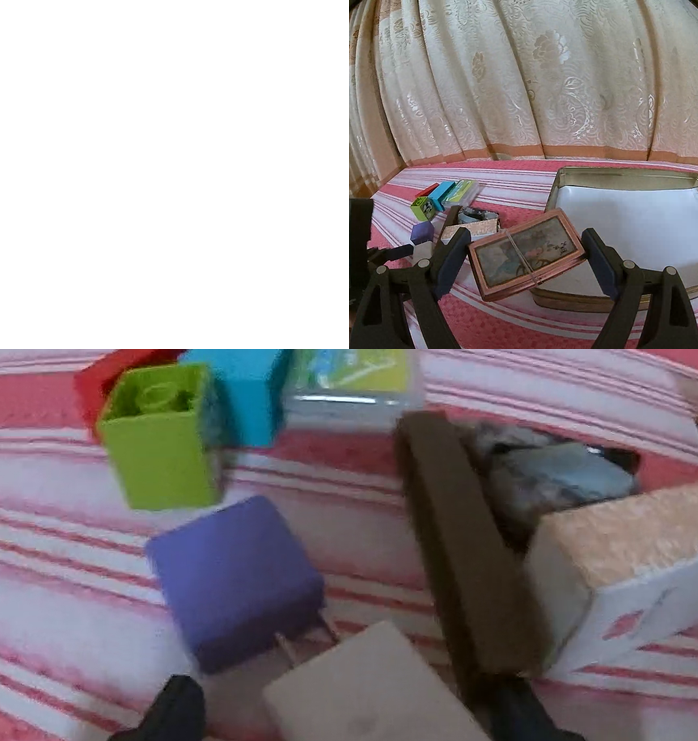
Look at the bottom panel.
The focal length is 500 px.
In the actual world, the purple charger at pixel column 237, row 579 is how far from the blue block at pixel column 250, row 382? No need to be exact. Use a full sentence.
Answer: As the crow flies, the purple charger at pixel column 237, row 579 to the blue block at pixel column 250, row 382 is 3 inches.
Which is farther away in this picture, the blue block at pixel column 250, row 382 or the purple charger at pixel column 237, row 579? Use a full sentence.
Answer: Given the blue block at pixel column 250, row 382 and the purple charger at pixel column 237, row 579, the farther one from the lens is the blue block.
